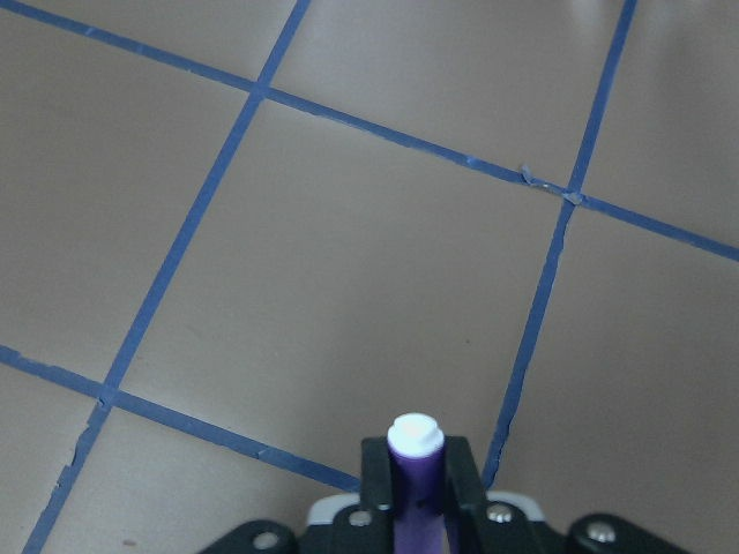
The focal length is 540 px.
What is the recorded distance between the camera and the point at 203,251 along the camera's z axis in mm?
365

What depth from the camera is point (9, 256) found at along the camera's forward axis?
1.171 ft

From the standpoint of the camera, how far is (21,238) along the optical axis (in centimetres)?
36.1

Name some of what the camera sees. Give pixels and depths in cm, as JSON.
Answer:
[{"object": "purple pen", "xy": [416, 463], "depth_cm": 13.9}]

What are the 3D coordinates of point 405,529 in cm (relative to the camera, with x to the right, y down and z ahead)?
(0.7, 5.1, 10.9)

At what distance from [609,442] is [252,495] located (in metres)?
0.228

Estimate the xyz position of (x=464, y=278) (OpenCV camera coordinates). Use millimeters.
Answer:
(64, 0, 370)

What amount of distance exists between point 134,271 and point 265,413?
0.130 metres

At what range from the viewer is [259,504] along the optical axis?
0.324m

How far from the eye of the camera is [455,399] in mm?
347

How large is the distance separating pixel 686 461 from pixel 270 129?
36.1 cm

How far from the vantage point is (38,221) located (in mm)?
365

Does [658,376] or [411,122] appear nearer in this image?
[658,376]

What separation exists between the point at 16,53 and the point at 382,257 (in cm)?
31.6

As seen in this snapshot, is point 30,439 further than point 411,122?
No

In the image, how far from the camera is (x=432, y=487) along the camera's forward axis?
0.127 meters

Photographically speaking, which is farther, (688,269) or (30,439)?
(688,269)

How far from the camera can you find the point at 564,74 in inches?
16.50
